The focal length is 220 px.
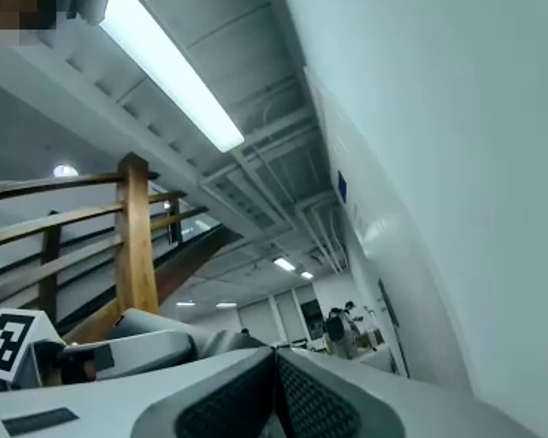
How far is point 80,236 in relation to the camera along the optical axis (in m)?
2.12

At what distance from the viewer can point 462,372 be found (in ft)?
1.56

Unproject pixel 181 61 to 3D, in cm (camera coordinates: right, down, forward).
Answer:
(-45.7, -78.9, 94.2)

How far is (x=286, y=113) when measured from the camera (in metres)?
1.81

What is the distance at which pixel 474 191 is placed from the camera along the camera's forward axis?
310 mm

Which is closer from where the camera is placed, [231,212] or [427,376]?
[427,376]

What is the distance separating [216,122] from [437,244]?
1.34 m

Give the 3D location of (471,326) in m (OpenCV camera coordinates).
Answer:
(0.496, 0.261, 0.407)

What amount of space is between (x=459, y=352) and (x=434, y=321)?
0.562ft

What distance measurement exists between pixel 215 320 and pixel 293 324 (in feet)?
5.47

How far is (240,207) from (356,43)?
245.4 cm

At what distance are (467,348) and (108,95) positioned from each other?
217.1cm

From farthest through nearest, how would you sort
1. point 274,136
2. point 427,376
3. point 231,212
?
point 231,212
point 274,136
point 427,376

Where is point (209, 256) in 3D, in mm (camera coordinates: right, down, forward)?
(-638, 370, 2127)

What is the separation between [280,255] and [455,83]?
3.68 m

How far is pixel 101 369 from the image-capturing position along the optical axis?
118mm

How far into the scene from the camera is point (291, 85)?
159.2 centimetres

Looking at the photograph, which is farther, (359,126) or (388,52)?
(359,126)

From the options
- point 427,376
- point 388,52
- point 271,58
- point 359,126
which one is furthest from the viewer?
point 271,58

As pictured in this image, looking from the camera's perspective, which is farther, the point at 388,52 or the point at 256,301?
the point at 256,301

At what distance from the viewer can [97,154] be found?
1.65 metres

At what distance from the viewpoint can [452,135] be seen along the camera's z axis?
1.039 feet

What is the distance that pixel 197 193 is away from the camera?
2057 millimetres
